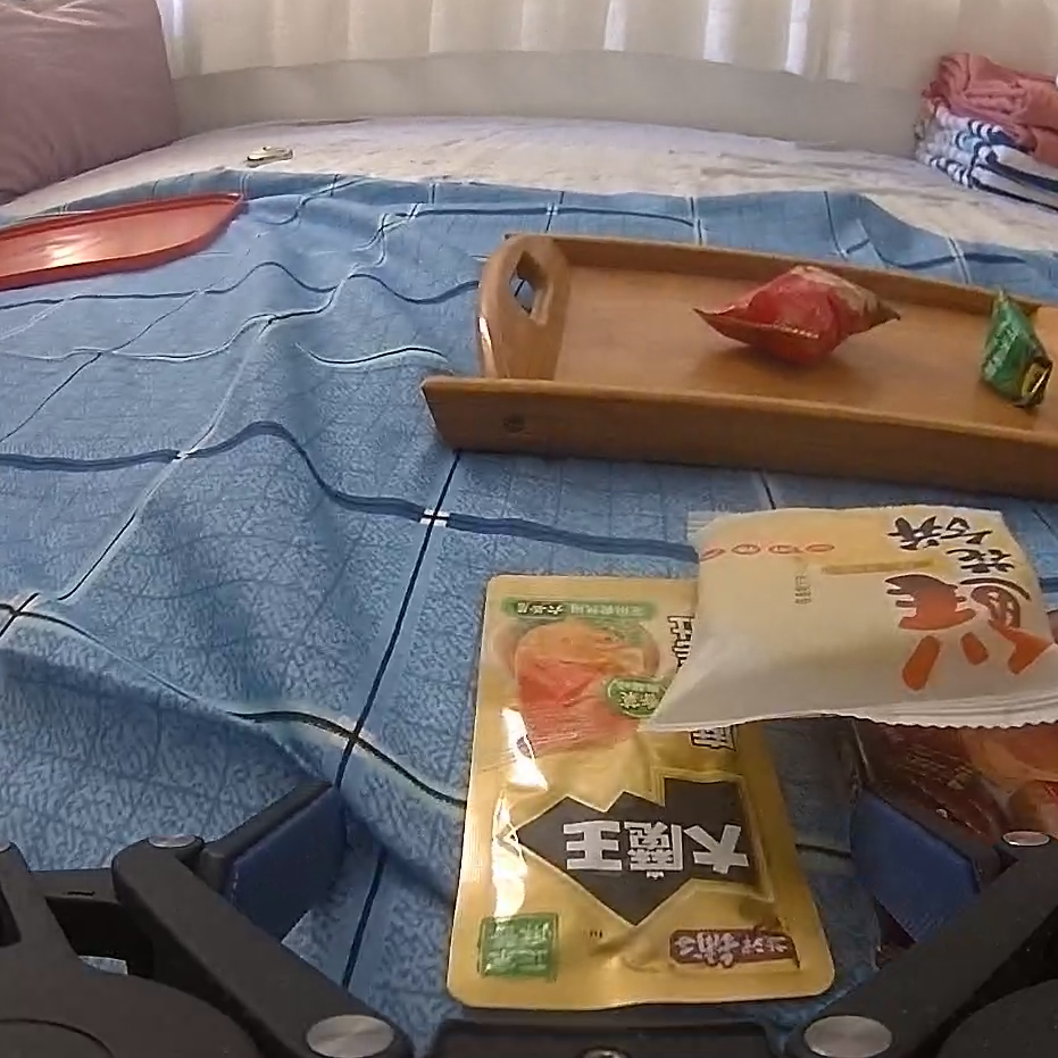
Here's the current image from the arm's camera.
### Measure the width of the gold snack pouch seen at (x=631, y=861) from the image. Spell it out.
six centimetres

